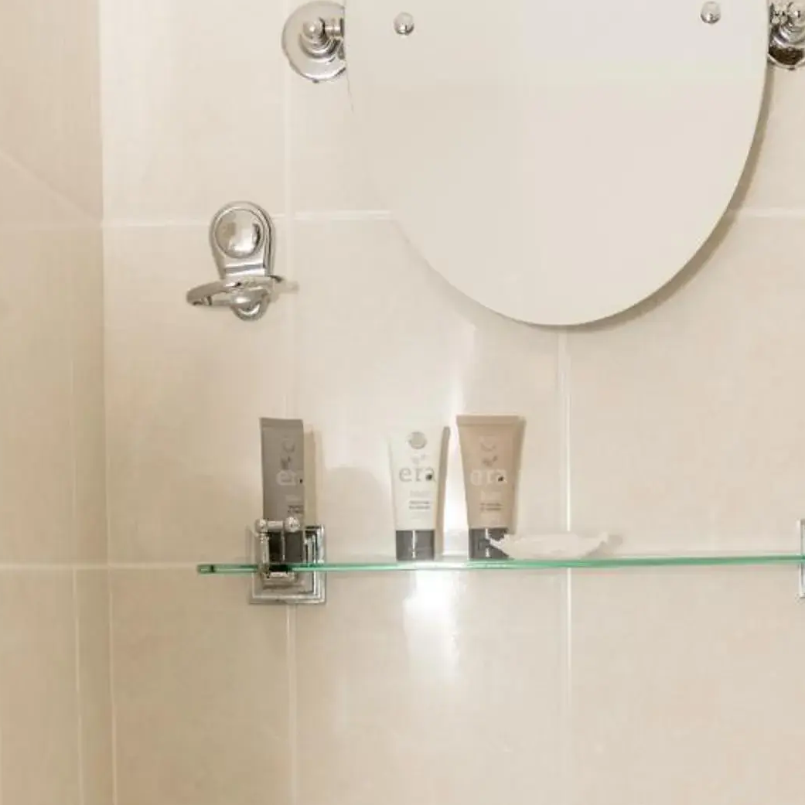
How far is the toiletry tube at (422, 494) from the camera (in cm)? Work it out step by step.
Endpoints: (418, 428), (418, 562)
Real size: about 10.1 cm
Apparent size = 562 - 428 = 134 px
Focal length: about 1740 px
Depth = focal length * real size / apparent size = 1740 * 10.1 / 134 = 131.1 cm
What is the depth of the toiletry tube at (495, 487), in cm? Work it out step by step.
Endpoints: (490, 415), (490, 560)
Real size: about 11.0 cm
Apparent size = 560 - 415 = 145 px
Depth = focal length * real size / apparent size = 1740 * 11.0 / 145 = 132.0 cm
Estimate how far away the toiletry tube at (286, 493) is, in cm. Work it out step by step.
Endpoints: (283, 418), (282, 565)
Real size: about 11.2 cm
Apparent size = sqrt((283 - 282)^2 + (565 - 418)^2) = 147 px
Depth = focal length * real size / apparent size = 1740 * 11.2 / 147 = 132.6 cm
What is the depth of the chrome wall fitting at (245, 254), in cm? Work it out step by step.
Endpoints: (241, 202), (242, 321)
Real size: about 9.2 cm
Apparent size = sqrt((242 - 241)^2 + (321 - 202)^2) = 119 px
Depth = focal length * real size / apparent size = 1740 * 9.2 / 119 = 134.5 cm
